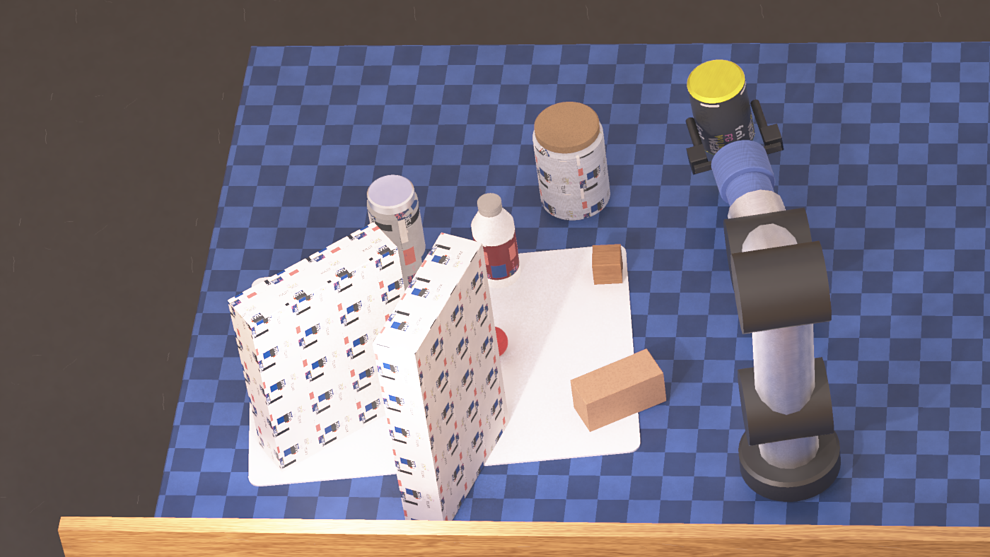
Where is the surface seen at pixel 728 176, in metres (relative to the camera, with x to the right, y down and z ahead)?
(0.291, -0.128, 5.009)

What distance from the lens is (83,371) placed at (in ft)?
20.633

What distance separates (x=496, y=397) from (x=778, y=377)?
395mm

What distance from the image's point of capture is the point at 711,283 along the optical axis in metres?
5.035

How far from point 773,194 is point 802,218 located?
0.071 m

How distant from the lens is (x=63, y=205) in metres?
6.551

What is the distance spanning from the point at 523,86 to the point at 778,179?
1.276ft

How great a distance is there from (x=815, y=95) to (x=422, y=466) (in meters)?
0.867

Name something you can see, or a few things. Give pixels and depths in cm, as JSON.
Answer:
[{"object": "jar", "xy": [571, 161], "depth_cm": 505.3}, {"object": "bottle", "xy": [496, 241], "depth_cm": 500.3}]

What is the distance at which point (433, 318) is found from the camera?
460.2 centimetres

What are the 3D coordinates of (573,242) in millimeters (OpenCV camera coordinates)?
(101, -46, 5110)

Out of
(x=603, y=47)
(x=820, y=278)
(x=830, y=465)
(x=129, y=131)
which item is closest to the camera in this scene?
(x=820, y=278)

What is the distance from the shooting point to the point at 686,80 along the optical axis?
17.372ft

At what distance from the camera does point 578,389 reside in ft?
15.946

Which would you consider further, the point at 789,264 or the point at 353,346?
the point at 353,346

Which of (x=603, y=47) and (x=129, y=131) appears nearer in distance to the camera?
(x=603, y=47)

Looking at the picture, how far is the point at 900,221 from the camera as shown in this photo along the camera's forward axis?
5076mm

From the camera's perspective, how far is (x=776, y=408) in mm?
4682
